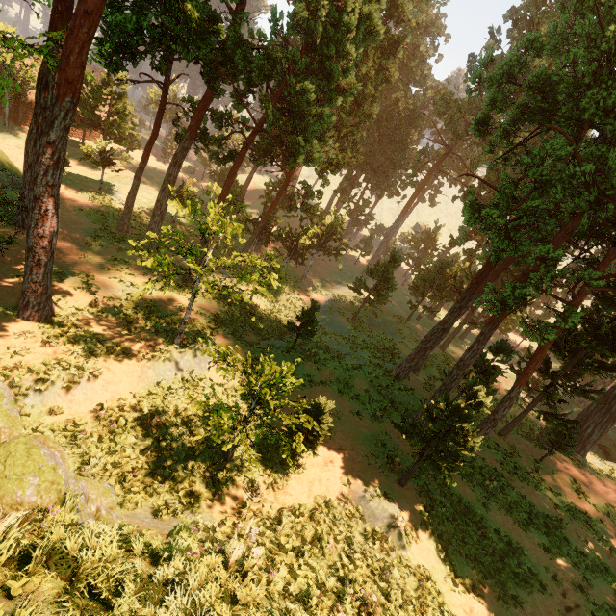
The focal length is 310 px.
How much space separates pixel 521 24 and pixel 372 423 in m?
45.8

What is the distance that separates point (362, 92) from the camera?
102 feet

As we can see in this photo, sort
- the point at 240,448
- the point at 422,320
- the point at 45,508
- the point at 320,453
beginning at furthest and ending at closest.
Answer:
the point at 422,320 → the point at 320,453 → the point at 240,448 → the point at 45,508

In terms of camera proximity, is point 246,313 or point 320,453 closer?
point 320,453

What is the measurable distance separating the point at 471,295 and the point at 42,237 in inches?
854

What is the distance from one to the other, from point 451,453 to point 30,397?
53.5ft

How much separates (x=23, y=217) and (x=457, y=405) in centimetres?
2606

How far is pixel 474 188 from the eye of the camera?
4072 centimetres

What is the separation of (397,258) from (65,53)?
2674 centimetres

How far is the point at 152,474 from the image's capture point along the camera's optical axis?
418 inches

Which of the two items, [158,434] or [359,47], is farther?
[359,47]

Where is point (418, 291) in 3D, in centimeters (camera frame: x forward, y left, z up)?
(3516, -1258, 192)

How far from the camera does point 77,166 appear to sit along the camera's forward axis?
35.5 metres

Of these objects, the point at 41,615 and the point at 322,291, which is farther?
the point at 322,291

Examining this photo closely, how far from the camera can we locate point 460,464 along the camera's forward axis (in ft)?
40.0

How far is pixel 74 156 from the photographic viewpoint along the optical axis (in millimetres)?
37875

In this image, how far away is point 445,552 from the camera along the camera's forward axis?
40.4ft

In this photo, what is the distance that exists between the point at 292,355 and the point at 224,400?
17.8ft

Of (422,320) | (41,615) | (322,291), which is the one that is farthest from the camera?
(422,320)

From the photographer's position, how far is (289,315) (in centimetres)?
3300

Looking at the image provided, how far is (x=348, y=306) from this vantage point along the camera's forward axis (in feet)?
121

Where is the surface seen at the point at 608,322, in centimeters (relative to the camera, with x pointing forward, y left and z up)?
(1844, -1801, -89)

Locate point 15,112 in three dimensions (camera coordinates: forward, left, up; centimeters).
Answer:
(3741, 3548, 2379)
